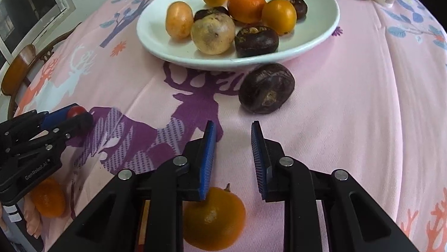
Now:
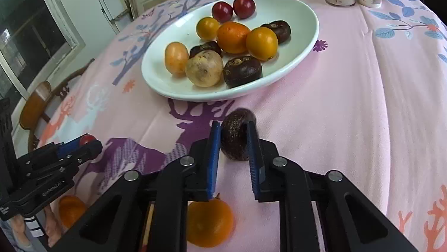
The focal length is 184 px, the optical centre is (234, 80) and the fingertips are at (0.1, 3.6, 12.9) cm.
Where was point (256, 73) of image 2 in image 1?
[274, 45]
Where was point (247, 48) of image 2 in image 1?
[261, 19]
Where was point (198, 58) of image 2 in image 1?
[209, 19]
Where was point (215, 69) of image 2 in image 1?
[227, 34]
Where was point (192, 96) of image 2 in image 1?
[197, 61]
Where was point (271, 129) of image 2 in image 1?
[287, 110]
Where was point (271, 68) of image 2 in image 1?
[286, 44]
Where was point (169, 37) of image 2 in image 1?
out of view
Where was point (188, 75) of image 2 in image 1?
[194, 38]
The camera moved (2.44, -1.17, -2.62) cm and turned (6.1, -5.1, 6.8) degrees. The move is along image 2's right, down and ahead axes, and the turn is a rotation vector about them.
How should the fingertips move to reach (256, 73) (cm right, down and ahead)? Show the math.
Same point in image 1: (274, 45)
Lens distortion: small
Without the rotation = (274, 45) rotated by (-6.1, 5.1, -6.8) degrees = (287, 59)
Disparity in x = 287 - 256 = 31 px
Pixels from centre = 287 - 234 = 53 px
Depth = (focal length * move right - pixels from centre * move ahead) / disparity = (184 * 2.44 - 53 * (-2.62)) / 31 = (448.96 - (-138.86)) / 31 = 587.82 / 31 = 19.0 cm
Right of the camera = (x - centre x) * depth / focal length = (256 - 234) * 19.0 / 184 = 2.3 cm
Down from the camera = (y - centre y) * depth / focal length = (73 - 80) * 19.0 / 184 = -0.7 cm
From the fingertips = (right, down, depth) - fingertips = (2.3, -0.7, 19.0) - (0.1, 3.6, 12.9) = (2.2, -4.3, 6.1) cm
Is that point where the fingertips would close? no
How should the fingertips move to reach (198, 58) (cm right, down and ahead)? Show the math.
Same point in image 1: (209, 19)
Lens distortion: small
Without the rotation = (209, 19) rotated by (-6.1, 5.1, -6.8) degrees = (220, 43)
Disparity in x = 220 - 198 = 22 px
Pixels from centre = 220 - 234 = -14 px
Depth = (focal length * move right - pixels from centre * move ahead) / disparity = (184 * 2.44 - (-14) * (-2.62)) / 22 = (448.96 - 36.68) / 22 = 412.28 / 22 = 18.7 cm
Right of the camera = (x - centre x) * depth / focal length = (198 - 234) * 18.7 / 184 = -3.7 cm
Down from the camera = (y - centre y) * depth / focal length = (58 - 80) * 18.7 / 184 = -2.2 cm
From the fingertips = (right, down, depth) - fingertips = (-3.7, -2.2, 18.7) - (0.1, 3.6, 12.9) = (-3.8, -5.8, 5.8) cm
Is that point where the fingertips would close? no
